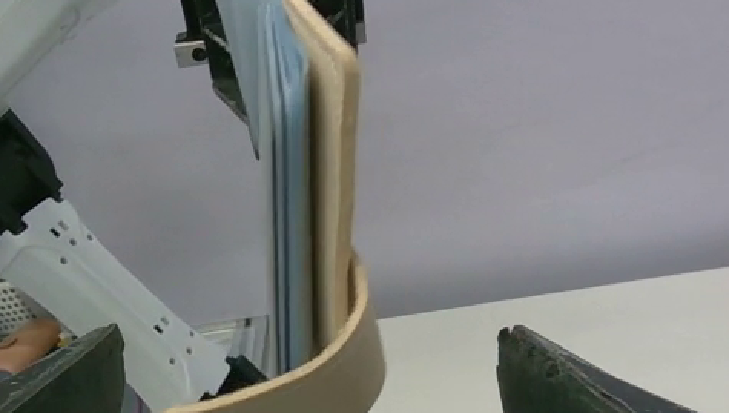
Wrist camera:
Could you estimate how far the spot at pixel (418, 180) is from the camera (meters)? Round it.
0.79 m

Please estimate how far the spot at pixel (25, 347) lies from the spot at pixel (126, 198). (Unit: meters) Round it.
0.25 m

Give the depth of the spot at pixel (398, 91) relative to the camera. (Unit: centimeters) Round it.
74 cm

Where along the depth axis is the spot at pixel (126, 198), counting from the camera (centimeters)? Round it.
78 cm

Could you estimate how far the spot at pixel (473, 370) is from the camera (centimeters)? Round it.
71 cm

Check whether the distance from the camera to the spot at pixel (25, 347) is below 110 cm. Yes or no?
Yes

